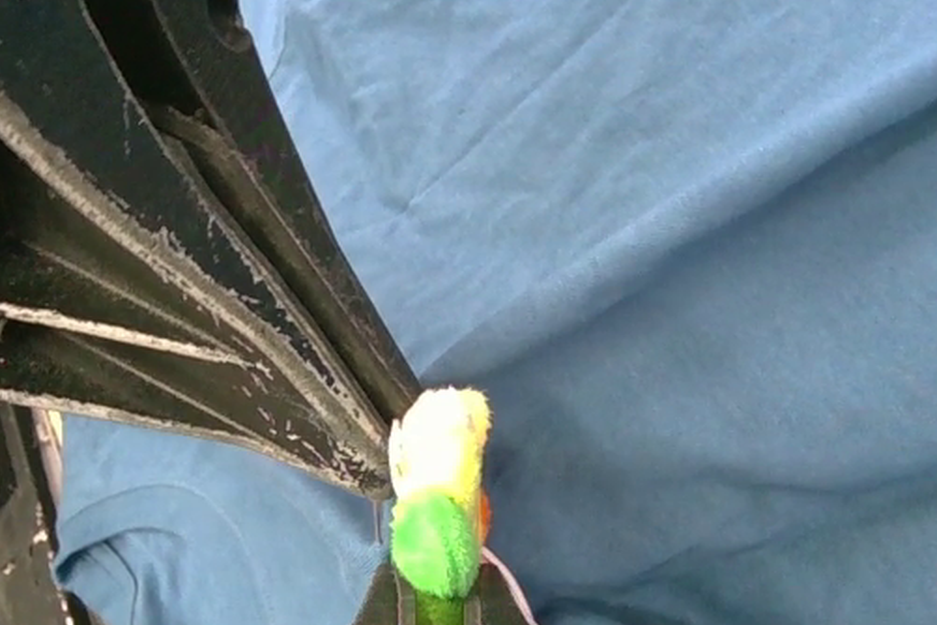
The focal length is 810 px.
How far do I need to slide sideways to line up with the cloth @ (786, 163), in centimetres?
Right by 8.7 cm

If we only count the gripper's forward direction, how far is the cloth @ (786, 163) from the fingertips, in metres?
0.101 m

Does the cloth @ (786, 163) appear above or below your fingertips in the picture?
Above

